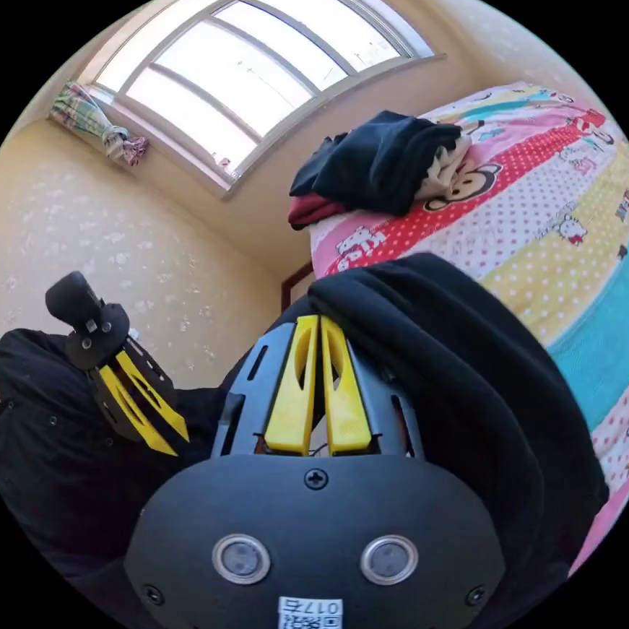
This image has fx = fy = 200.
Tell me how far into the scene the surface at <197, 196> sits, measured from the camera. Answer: 1.133m.
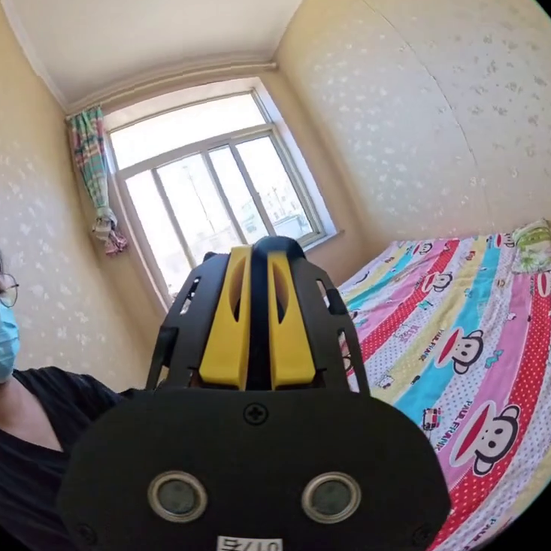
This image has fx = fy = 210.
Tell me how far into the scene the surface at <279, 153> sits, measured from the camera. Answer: 2.023m.
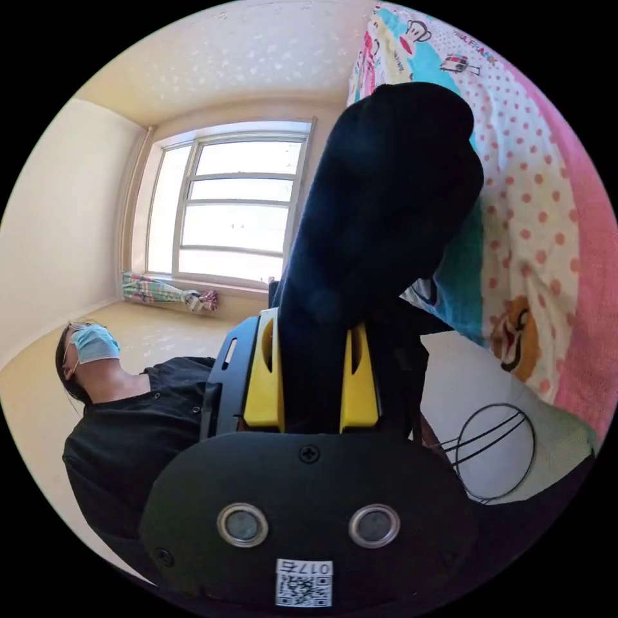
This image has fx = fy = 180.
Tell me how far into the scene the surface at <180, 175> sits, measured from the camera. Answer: 1.407m.
